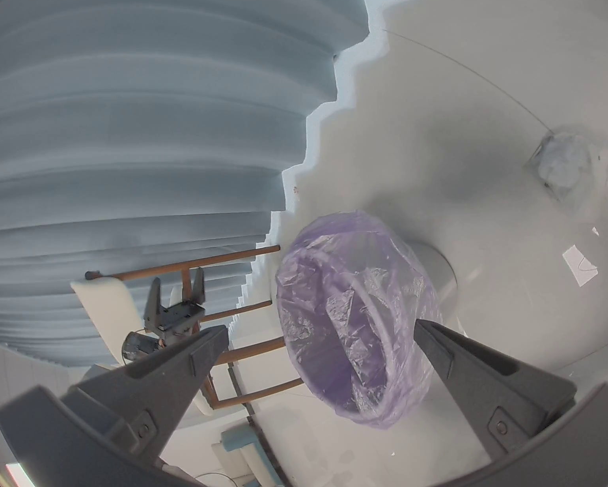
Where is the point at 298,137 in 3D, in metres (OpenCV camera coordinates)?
(-0.021, -0.321, 0.576)

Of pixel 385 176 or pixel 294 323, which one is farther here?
pixel 385 176

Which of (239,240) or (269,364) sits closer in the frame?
(239,240)

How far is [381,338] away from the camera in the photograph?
6.04 inches

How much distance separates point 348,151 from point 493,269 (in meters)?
0.409

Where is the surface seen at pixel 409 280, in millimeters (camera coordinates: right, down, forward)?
(96, 35, 172)

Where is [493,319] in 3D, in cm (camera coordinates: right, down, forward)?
(30.0, 12.9, 23.7)

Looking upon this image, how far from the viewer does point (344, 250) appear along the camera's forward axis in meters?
0.196

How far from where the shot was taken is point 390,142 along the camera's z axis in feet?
1.218

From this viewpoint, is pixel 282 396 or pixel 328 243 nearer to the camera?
pixel 328 243

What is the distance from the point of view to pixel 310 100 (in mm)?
469

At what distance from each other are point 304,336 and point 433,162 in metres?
0.370

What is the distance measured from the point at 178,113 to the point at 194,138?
78 millimetres

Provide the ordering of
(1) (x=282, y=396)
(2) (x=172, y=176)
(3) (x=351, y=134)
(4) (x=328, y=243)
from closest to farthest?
(4) (x=328, y=243) → (3) (x=351, y=134) → (2) (x=172, y=176) → (1) (x=282, y=396)

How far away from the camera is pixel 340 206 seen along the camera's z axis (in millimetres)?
531

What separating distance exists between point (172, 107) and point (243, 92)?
0.590ft

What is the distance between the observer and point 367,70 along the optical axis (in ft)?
1.238

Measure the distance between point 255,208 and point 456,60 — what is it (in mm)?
675

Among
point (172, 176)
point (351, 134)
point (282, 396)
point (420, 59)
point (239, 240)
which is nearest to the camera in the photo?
point (420, 59)

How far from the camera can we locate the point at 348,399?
228 mm

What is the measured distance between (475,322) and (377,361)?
0.242m

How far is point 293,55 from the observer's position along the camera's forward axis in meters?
0.359

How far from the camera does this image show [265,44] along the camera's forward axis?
1.068 ft
